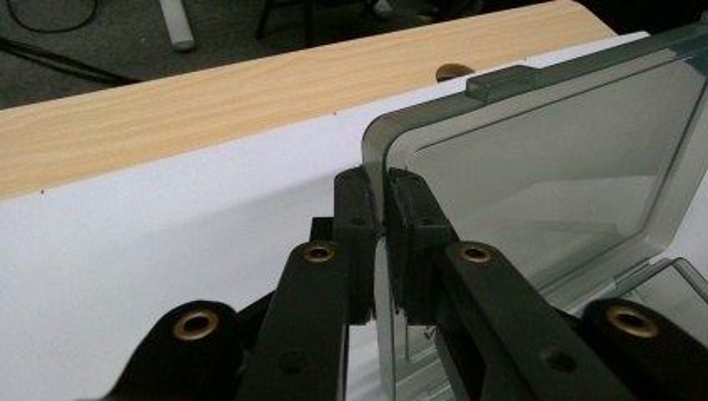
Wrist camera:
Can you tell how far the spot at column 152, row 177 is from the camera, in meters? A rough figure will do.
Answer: 0.24
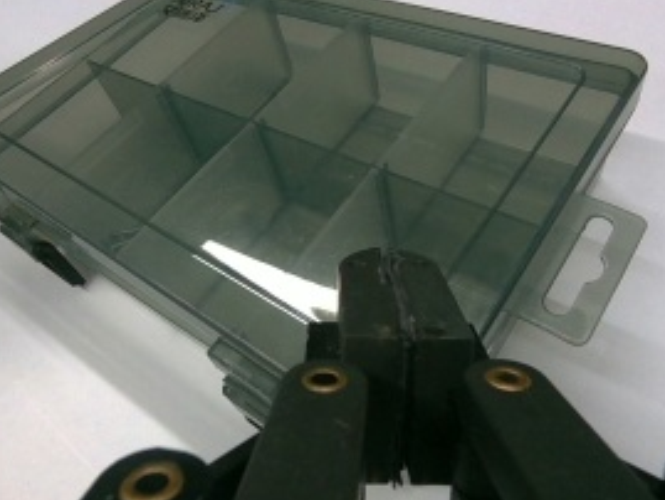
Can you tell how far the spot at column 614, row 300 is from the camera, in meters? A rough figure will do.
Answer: 0.16
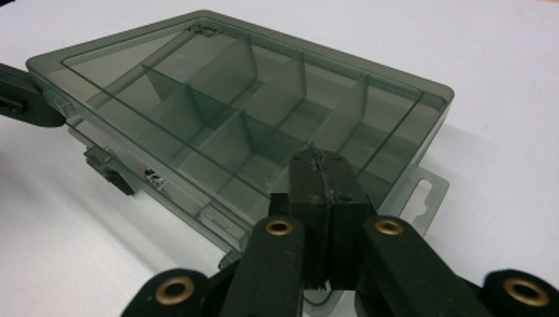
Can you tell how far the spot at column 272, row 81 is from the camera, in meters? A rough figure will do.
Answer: 0.20
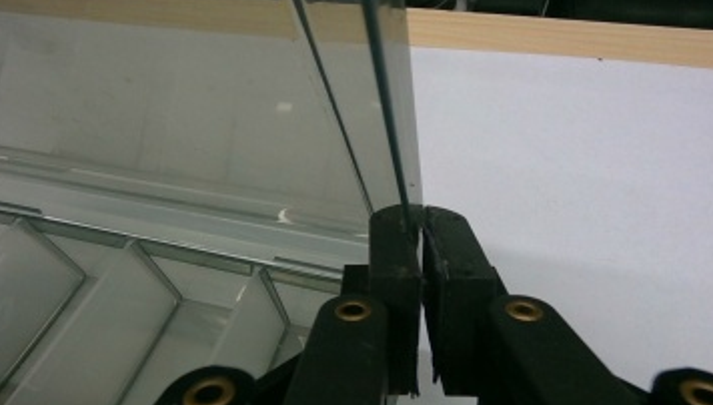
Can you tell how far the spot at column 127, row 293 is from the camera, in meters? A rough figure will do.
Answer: 0.15
